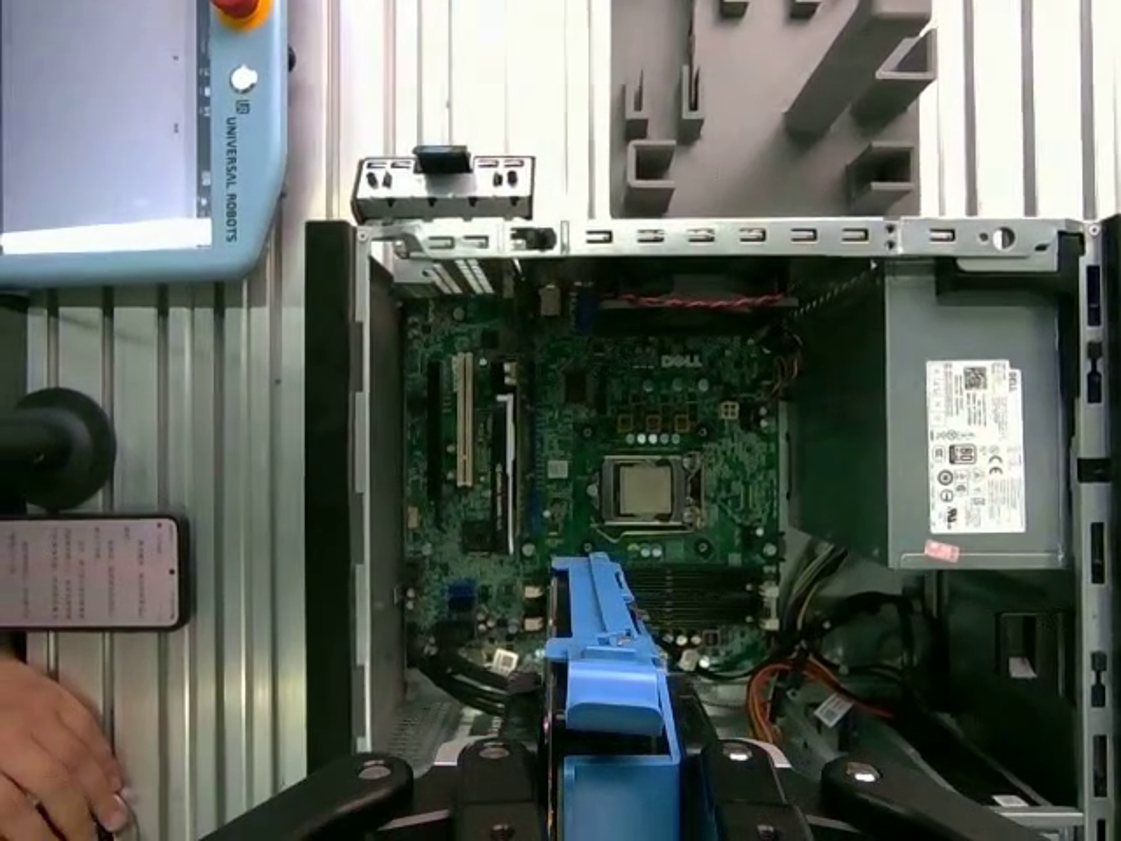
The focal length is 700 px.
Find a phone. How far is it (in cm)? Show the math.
Location: (88, 568)
Edge pixels: (95, 515), (95, 629)
Span in the image = 629 - 515 = 114 px
True span ≈ 7.7 cm
Depth = focal length × true span / span in the image = 700 × 7.7 / 114 = 47.3 cm
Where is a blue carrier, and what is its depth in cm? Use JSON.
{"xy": [605, 659], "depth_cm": 14.2}
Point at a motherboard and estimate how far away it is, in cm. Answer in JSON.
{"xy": [615, 475], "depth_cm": 44.4}
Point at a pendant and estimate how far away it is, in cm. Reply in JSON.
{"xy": [125, 141], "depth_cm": 44.6}
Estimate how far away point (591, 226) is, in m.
0.298
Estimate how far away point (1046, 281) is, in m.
0.301
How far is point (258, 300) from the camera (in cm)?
47.5
